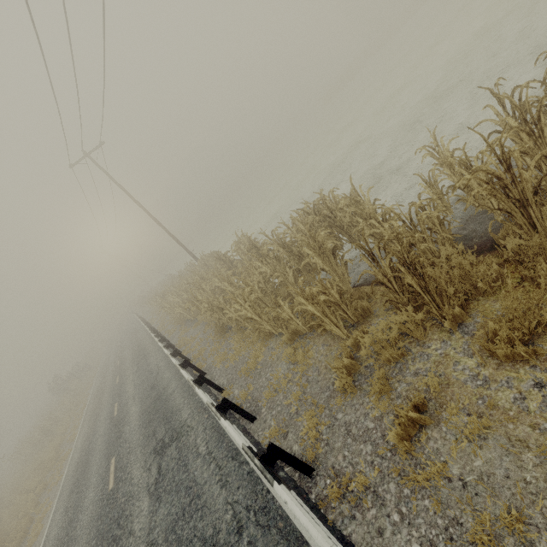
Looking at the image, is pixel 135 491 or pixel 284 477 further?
pixel 135 491

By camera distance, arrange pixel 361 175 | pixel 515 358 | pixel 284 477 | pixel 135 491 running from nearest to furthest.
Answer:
pixel 515 358
pixel 284 477
pixel 135 491
pixel 361 175

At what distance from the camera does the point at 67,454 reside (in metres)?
16.0

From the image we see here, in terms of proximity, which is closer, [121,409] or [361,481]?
[361,481]

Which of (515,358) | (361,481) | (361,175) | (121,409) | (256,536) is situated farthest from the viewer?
(121,409)

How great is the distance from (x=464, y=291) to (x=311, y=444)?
3.47 m

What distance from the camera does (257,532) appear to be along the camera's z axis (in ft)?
12.9

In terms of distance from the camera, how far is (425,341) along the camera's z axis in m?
4.25

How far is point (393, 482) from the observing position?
3311 millimetres

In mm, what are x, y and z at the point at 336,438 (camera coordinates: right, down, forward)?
(975, 2568, 4246)

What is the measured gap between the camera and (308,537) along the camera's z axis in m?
3.44

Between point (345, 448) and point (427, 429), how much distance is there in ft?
4.04

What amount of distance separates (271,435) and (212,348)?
5.56m

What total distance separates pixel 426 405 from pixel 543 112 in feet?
17.1

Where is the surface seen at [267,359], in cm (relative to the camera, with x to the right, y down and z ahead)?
(-15, 226, 721)

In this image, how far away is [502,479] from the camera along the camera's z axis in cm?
267

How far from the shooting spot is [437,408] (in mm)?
3504

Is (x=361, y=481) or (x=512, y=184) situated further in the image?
(x=512, y=184)

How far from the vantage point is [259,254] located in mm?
11516

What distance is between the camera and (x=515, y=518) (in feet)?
7.89

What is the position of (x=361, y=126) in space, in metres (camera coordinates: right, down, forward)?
(6.33, -10.65, 19.77)
